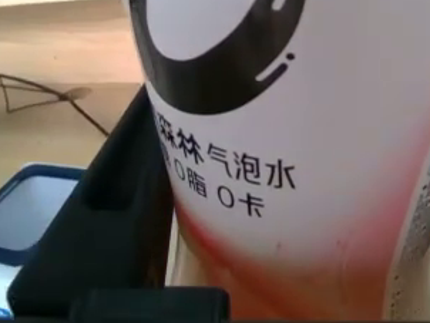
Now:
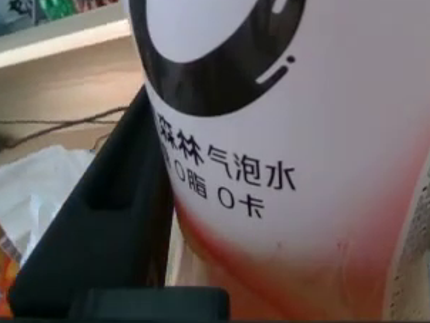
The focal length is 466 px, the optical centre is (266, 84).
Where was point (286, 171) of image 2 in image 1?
moved
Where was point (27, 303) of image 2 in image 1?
on the gripper
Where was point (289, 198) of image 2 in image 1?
moved
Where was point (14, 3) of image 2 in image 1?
out of view
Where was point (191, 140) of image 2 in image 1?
on the gripper
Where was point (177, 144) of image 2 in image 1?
on the gripper
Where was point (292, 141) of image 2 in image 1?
moved
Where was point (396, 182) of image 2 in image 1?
on the gripper
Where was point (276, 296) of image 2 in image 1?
on the gripper
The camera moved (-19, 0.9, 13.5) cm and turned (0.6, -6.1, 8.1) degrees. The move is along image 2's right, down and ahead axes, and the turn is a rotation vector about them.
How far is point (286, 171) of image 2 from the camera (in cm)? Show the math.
Match in image 1: it moved, so can't triangulate
Depth ≈ 6.7 cm
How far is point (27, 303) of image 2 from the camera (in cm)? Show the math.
Match in image 1: it moves with the camera, so can't triangulate
Depth ≈ 6.3 cm
